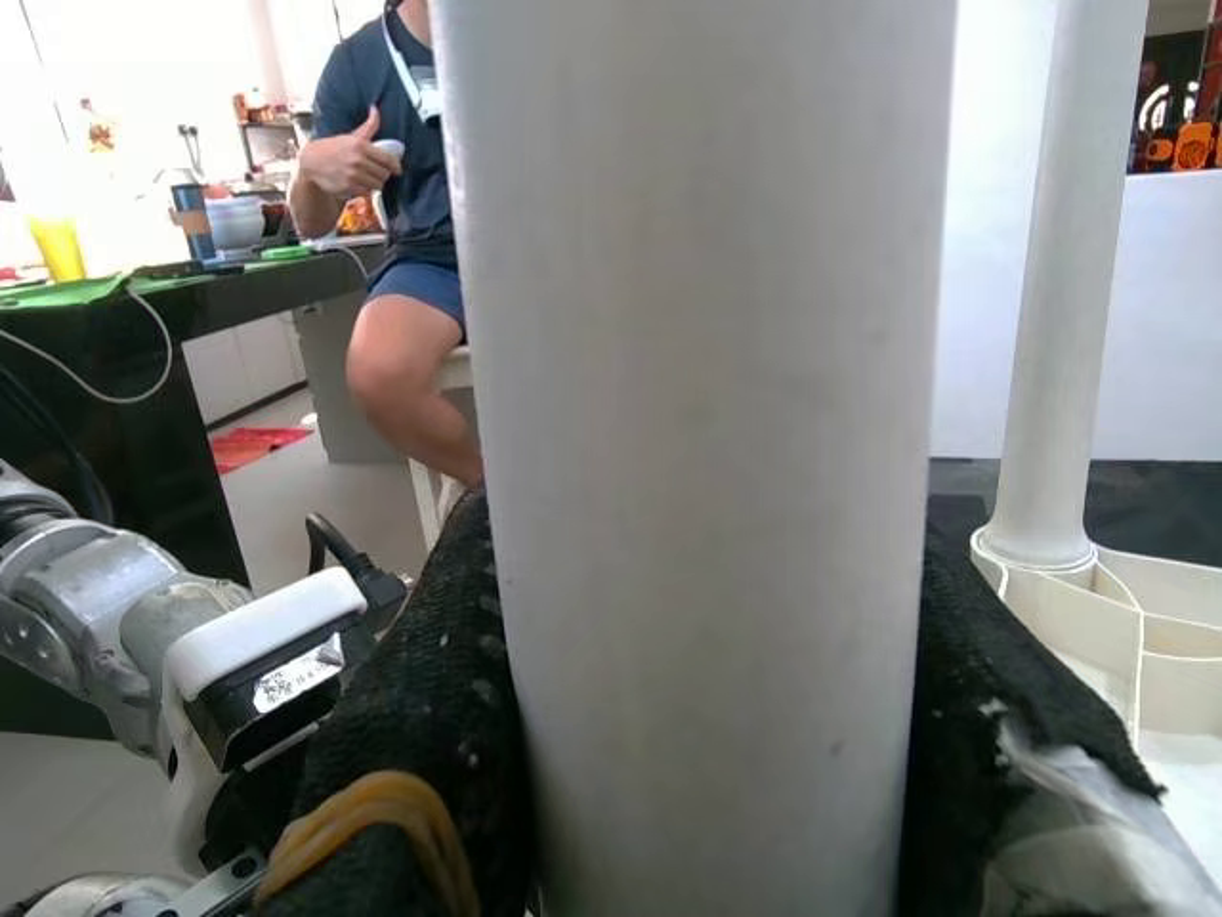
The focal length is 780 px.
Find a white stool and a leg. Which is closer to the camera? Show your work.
White stool: at (434, 488), depth ≈ 113.8 cm
Leg: at (401, 344), depth ≈ 100.1 cm
Depths: 100.1 < 113.8
Closer to the camera: leg
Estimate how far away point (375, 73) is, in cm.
102.5
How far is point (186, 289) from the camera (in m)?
1.02
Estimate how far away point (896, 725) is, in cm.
6.0
